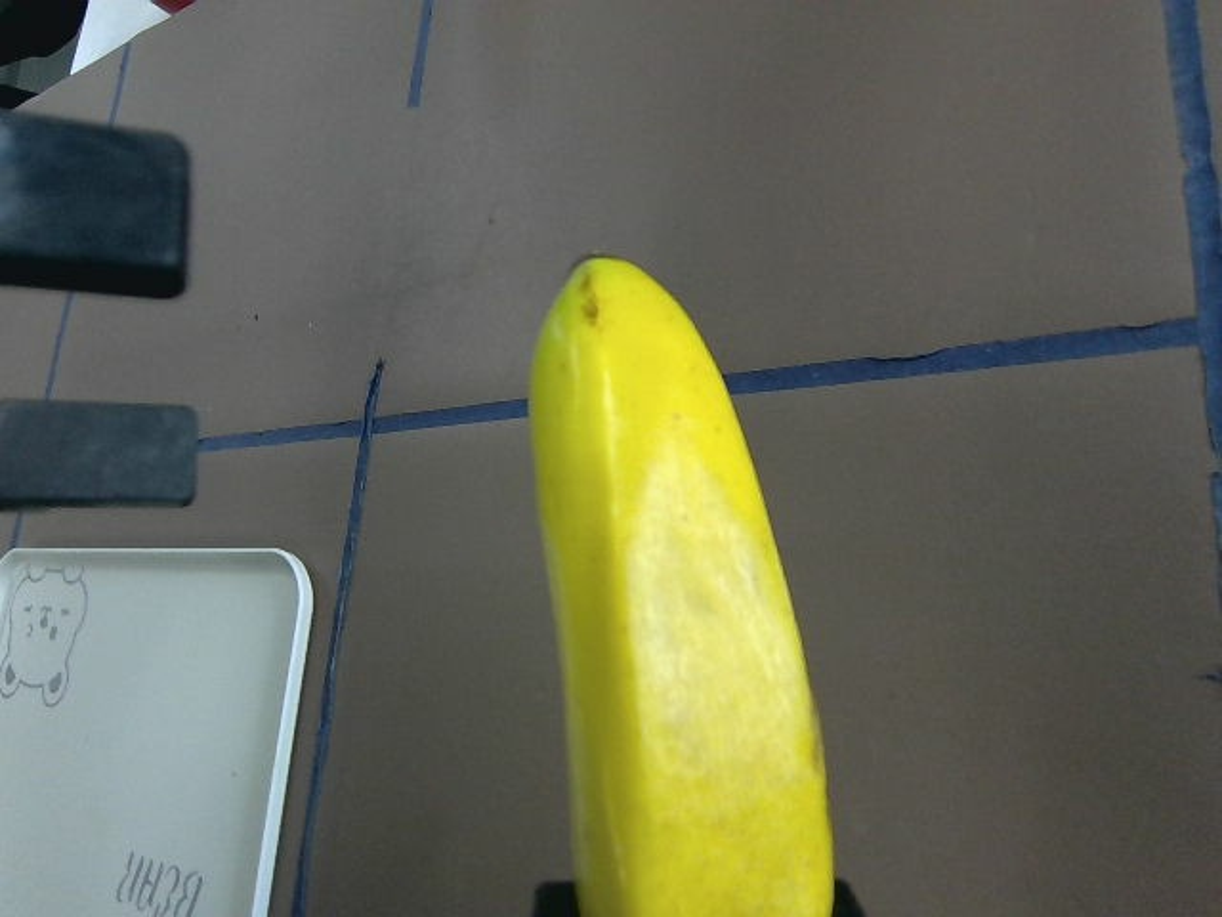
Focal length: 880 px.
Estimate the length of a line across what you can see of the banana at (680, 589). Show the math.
Physical size ≈ 3.6 cm
Opposite edges: (552, 603), (783, 579)
Size in the image = √((783 - 552)² + (603 - 579)²) = 232 px
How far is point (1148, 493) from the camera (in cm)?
28.6
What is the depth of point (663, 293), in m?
0.160
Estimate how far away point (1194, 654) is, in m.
0.270
